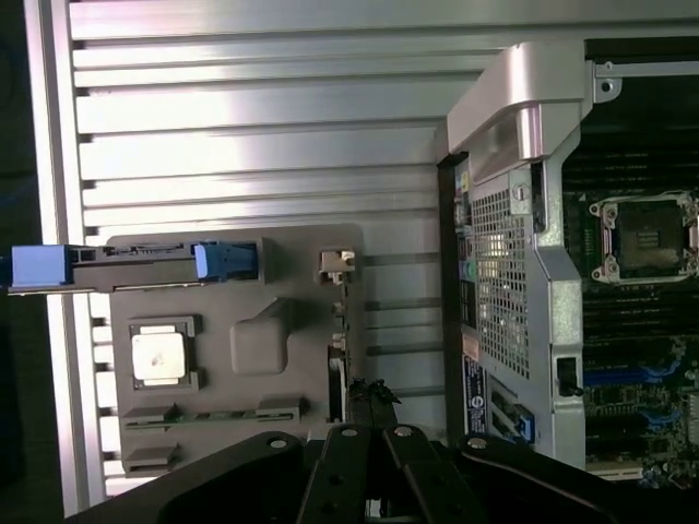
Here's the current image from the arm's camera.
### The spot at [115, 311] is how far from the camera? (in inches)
About 14.4 inches

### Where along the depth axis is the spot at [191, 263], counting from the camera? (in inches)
About 8.7 inches

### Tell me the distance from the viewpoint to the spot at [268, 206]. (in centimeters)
About 37.6 centimeters

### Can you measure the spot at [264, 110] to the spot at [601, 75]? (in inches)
About 10.2 inches

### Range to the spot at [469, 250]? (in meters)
About 0.336 meters

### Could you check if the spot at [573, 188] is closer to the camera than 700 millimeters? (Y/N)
Y

